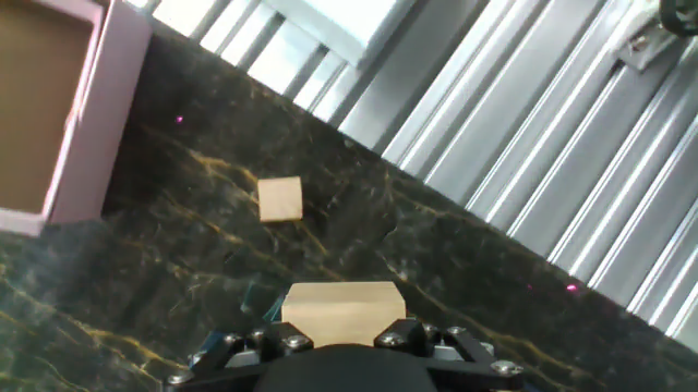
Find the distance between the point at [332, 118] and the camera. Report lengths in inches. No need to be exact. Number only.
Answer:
15
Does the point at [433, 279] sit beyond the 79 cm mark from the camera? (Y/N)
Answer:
N
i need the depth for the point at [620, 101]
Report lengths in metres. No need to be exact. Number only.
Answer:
0.40
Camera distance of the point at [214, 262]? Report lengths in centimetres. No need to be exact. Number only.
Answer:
35
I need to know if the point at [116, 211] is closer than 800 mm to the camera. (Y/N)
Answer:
Y
